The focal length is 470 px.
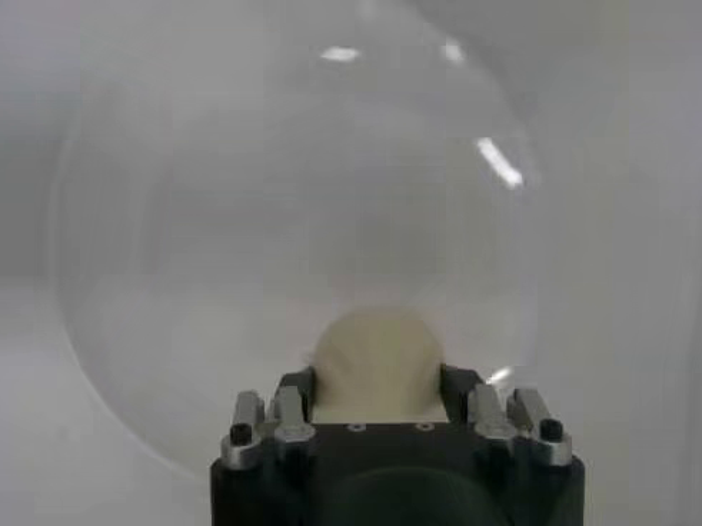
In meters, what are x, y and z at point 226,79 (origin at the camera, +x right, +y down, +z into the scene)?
(-0.073, -0.108, 0.280)

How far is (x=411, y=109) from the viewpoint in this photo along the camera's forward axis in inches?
12.40

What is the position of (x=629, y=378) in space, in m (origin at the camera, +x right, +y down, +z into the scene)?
(0.244, 0.100, 0.403)

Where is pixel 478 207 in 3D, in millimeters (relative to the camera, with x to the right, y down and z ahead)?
(91, -39, 334)

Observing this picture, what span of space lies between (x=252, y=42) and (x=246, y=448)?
0.756 feet

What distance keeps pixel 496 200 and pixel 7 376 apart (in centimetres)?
32.7

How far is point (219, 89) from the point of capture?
0.920 feet

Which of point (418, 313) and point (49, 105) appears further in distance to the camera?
point (418, 313)

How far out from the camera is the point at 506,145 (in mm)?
325

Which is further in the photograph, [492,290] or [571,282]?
[571,282]

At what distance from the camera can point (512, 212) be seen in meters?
0.34

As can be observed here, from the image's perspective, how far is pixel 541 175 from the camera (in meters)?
0.36

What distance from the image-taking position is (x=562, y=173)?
36.7 centimetres

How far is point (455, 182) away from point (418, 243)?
50mm

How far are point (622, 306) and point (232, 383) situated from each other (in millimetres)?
324

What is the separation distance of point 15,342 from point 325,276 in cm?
18.6

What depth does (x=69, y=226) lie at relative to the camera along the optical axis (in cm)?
25.7

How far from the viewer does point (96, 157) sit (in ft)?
0.85

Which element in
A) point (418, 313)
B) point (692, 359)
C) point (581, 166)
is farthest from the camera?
point (692, 359)

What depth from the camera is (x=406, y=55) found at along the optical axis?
301mm

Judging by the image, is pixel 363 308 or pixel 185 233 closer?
pixel 185 233

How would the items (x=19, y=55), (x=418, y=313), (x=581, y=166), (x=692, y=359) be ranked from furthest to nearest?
(x=692, y=359) → (x=581, y=166) → (x=418, y=313) → (x=19, y=55)

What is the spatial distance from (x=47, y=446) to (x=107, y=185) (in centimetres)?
16.0
